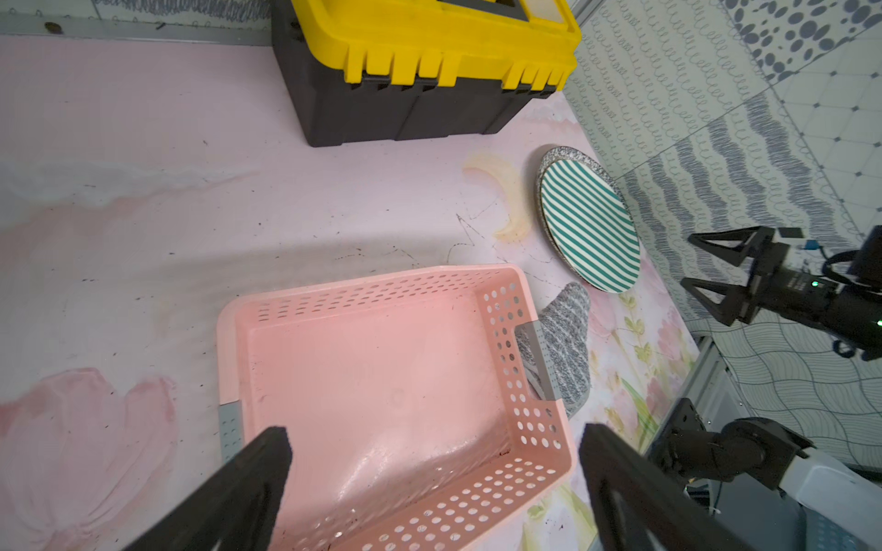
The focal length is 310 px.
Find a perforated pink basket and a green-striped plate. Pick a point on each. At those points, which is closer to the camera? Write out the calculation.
Perforated pink basket: at (381, 364), depth ≈ 32.5 cm
Green-striped plate: at (589, 224), depth ≈ 56.6 cm
Depths: 32.5 < 56.6
Closer to the camera: perforated pink basket
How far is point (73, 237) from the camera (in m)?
0.245
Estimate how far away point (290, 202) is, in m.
0.331
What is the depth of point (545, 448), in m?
0.331
